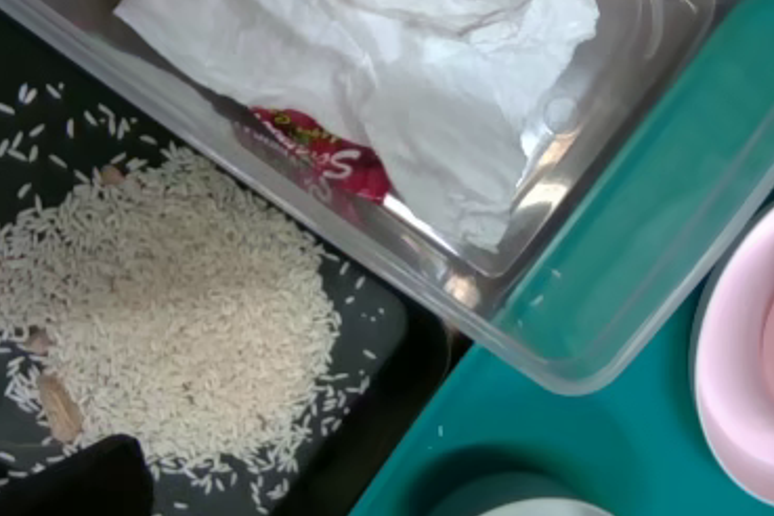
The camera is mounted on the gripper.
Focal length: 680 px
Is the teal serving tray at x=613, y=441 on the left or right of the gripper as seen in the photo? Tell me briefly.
My answer: right.

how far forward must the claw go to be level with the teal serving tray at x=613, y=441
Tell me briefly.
Approx. 195 millimetres.

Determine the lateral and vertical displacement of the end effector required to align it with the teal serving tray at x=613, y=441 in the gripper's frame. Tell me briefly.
Go 69 millimetres to the right and 176 millimetres down.

